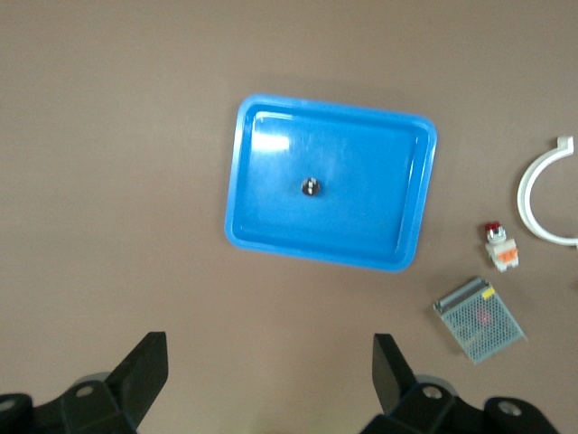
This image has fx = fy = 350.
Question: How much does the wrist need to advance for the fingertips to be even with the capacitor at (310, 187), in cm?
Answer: 42.0 cm.

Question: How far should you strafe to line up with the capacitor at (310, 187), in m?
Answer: Right by 0.040 m.

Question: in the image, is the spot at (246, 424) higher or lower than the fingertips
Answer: Lower.

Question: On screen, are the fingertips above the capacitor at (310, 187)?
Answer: No.

